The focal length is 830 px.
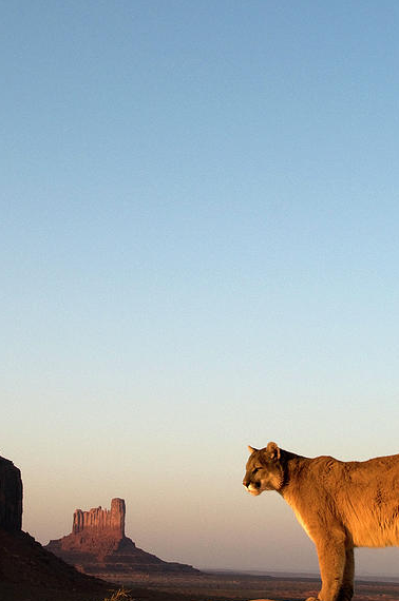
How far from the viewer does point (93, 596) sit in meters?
64.2

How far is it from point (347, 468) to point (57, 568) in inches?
2706

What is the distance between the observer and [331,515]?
9.44 m

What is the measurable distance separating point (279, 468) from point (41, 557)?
233ft

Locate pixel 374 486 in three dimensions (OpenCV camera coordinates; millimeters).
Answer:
(1901, 2038, 8969)

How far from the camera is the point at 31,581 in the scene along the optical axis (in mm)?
66807

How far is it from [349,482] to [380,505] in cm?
54

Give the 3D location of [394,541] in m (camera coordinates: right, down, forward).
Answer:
(2.07, 2.57, 8.77)

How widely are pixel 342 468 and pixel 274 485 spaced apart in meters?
1.05

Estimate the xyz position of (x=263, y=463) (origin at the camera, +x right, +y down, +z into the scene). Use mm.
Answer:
(803, 2054, 10384)

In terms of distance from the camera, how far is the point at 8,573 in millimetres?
68482

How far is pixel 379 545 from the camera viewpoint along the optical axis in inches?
352

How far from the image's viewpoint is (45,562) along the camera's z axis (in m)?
74.8

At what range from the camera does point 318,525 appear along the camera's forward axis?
9534 mm

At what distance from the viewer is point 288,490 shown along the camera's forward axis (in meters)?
10.1

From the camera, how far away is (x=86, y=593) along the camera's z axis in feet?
216

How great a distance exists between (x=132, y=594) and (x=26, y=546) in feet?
45.7
